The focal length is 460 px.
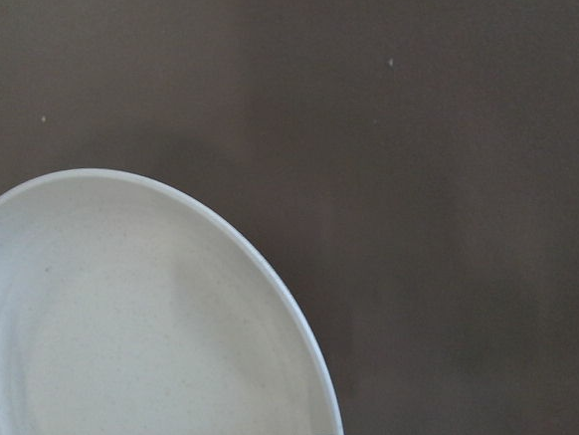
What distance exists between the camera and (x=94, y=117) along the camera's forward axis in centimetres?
23.5

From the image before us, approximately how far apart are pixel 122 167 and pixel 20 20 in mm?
105

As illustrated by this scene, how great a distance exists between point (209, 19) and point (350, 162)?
0.295ft

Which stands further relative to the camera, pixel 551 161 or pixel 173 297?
pixel 173 297

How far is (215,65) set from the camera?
20.2 cm

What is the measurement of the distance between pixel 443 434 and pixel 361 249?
0.255 ft

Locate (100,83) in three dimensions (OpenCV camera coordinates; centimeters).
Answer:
(-9.4, -6.7, 23.1)

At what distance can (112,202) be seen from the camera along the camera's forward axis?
7.57 inches

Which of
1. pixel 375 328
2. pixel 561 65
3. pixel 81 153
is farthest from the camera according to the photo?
pixel 81 153

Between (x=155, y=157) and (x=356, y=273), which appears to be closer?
(x=356, y=273)

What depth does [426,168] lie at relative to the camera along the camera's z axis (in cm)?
16.9

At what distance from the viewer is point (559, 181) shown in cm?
15.1

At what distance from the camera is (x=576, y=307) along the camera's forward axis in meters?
0.153

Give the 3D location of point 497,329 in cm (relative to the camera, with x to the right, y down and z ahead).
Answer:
(7.5, 4.1, 16.5)

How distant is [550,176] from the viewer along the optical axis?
0.152 meters

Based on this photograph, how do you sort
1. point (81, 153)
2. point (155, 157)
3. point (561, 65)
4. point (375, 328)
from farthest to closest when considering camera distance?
1. point (81, 153)
2. point (155, 157)
3. point (375, 328)
4. point (561, 65)

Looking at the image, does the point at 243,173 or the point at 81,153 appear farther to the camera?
the point at 81,153

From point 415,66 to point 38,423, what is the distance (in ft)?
0.789

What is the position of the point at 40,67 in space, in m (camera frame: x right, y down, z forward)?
(-0.133, -0.080, 0.247)

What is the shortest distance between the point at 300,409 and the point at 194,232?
0.266ft

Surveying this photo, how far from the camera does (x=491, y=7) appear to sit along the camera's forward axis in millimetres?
154

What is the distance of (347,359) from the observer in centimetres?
19.1

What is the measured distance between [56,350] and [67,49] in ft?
0.496
